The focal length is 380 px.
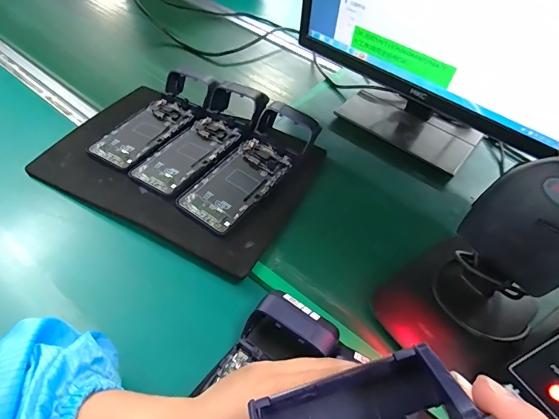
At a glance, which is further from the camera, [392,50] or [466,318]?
[392,50]

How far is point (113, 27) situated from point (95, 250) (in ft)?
2.816

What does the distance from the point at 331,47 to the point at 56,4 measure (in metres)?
1.186

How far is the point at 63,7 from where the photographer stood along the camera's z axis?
1.317 meters

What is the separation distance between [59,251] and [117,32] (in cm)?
87.1

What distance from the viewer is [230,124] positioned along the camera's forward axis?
1.834 ft

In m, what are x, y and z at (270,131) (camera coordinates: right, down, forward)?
(-0.014, -0.116, 0.574)

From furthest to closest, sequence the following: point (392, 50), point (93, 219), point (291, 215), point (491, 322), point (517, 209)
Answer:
point (93, 219)
point (392, 50)
point (291, 215)
point (491, 322)
point (517, 209)

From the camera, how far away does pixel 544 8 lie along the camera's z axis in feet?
1.369

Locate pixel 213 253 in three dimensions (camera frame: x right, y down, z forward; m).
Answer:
(-0.076, 0.050, 0.436)

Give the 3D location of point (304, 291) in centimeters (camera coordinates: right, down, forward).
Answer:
(2.7, 9.2, 43.4)

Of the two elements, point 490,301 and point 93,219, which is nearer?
point 490,301

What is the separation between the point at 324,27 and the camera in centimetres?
60.8

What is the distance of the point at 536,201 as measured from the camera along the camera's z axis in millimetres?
239

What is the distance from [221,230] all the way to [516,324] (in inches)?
12.93

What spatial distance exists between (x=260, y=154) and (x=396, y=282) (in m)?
0.238

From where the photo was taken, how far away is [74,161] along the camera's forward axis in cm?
50.8

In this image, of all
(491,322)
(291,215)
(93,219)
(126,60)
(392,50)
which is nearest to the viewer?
(491,322)

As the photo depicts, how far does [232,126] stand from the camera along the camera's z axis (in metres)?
0.556

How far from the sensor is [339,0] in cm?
56.7

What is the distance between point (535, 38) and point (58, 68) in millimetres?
1586

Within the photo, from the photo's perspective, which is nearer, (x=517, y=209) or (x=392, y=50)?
(x=517, y=209)

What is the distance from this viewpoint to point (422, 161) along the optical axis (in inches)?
26.13
